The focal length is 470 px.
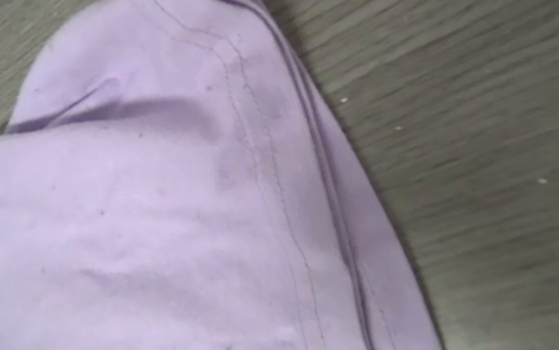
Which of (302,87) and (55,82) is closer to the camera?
(302,87)

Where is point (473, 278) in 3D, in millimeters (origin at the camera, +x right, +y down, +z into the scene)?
(52, 26, 123)

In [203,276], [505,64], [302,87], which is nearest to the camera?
[505,64]

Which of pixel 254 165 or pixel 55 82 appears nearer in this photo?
pixel 254 165

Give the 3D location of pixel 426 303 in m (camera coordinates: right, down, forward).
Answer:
(0.041, 0.034, 0.130)

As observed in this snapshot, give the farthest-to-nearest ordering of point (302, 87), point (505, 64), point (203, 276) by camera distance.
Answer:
point (203, 276)
point (302, 87)
point (505, 64)

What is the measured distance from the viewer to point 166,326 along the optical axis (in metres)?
0.168

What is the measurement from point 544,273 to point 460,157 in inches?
1.33

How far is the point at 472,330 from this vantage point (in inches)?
4.90

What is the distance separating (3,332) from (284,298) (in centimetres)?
14.5

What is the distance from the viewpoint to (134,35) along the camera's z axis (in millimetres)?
152

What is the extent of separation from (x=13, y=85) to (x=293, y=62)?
0.134 meters

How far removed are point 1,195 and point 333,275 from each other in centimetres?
14.4

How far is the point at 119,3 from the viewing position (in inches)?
5.86

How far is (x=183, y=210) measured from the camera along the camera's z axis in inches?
6.19

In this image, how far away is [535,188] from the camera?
114mm

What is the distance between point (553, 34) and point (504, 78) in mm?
14

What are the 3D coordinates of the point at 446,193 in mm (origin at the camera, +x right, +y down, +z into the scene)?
(45, 5, 124)

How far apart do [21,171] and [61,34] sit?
55mm

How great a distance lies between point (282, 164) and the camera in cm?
14.0

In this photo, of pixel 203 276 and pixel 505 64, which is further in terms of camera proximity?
pixel 203 276

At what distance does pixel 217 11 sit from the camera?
0.136m

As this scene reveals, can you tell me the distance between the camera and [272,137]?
140 millimetres
